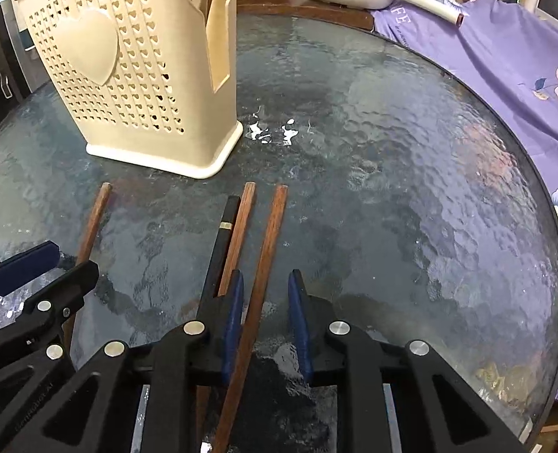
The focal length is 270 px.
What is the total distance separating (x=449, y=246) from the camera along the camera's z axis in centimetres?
14.9

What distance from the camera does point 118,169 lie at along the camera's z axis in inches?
6.79

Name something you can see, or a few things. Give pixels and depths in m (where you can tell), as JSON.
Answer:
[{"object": "outer brown chopstick", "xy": [266, 249], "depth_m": 0.142}, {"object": "purple floral cloth", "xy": [523, 73]}, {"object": "black chopstick", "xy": [221, 232], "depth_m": 0.143}]

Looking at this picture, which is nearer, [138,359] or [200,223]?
[138,359]

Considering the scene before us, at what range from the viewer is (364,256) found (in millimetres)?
145

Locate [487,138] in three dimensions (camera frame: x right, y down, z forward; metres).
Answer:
(0.239, -0.094, 0.220)

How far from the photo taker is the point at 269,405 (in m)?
0.103

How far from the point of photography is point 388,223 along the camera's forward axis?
157 millimetres

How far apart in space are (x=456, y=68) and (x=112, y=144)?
68.0cm

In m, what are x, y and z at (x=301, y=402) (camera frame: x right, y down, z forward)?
(0.012, 0.082, 0.104)

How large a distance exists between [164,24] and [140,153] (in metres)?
0.107

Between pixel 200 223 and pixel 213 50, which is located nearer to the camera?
pixel 213 50

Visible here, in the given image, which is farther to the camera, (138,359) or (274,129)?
(274,129)

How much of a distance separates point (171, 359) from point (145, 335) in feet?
0.221

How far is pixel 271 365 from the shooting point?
114 mm

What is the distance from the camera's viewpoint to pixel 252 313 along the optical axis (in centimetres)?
12.7

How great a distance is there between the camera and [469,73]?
42.0cm

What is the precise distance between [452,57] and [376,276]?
0.626m
